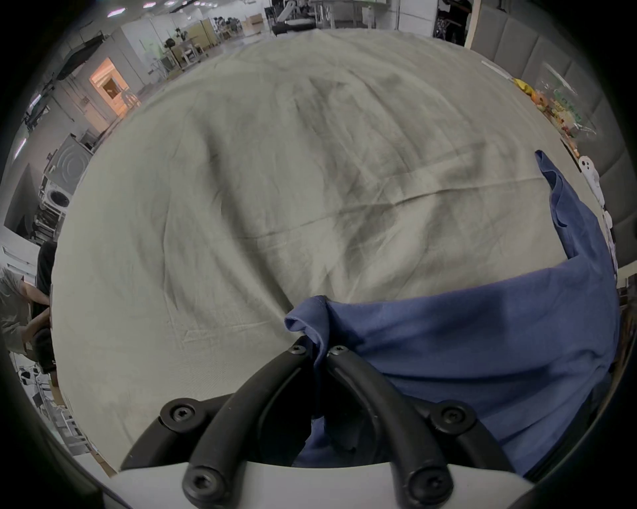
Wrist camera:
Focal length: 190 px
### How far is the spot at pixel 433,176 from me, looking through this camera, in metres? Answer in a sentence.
In this image, the depth of the spot at pixel 433,176 is roughly 0.111 m.

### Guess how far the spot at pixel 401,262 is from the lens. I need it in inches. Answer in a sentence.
The z-distance from the camera to the spot at pixel 401,262 is 3.8 in.

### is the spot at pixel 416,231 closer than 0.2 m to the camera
Yep.

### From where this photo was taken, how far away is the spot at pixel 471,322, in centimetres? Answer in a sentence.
The spot at pixel 471,322 appears at a camera distance of 7.9 cm.

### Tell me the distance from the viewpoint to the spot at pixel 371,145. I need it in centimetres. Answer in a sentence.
Seen from the camera, the spot at pixel 371,145 lies at a depth of 12.2 cm.

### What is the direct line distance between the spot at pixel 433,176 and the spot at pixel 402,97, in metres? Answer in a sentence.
The distance of the spot at pixel 433,176 from the spot at pixel 402,97 is about 0.116 m.

